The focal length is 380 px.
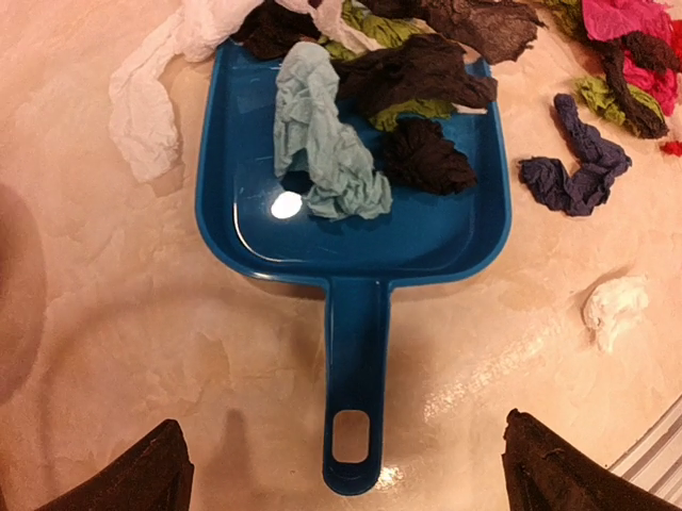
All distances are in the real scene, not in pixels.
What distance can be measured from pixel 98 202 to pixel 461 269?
0.505 feet

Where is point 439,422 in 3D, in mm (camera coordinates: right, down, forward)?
(40, 67, 139)

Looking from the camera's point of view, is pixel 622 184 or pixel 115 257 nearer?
pixel 115 257

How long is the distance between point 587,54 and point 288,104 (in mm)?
194

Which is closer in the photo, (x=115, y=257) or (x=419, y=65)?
(x=419, y=65)

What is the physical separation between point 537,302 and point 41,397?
0.760 feet

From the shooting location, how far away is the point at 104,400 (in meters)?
0.131

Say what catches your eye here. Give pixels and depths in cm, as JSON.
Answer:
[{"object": "glossy blue plastic dustpan", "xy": [357, 230], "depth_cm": 14.6}]

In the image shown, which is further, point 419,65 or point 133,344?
point 133,344

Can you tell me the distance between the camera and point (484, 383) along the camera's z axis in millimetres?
143

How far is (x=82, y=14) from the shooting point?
6.21 inches

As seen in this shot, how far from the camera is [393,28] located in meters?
0.142

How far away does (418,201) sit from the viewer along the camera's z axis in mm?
149

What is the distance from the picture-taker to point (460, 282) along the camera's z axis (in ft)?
0.487

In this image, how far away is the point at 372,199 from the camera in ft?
0.430

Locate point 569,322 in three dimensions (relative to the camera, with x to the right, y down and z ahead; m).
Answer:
(0.104, 0.030, 0.149)

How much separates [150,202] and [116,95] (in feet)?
0.199

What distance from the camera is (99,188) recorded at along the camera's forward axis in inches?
5.66
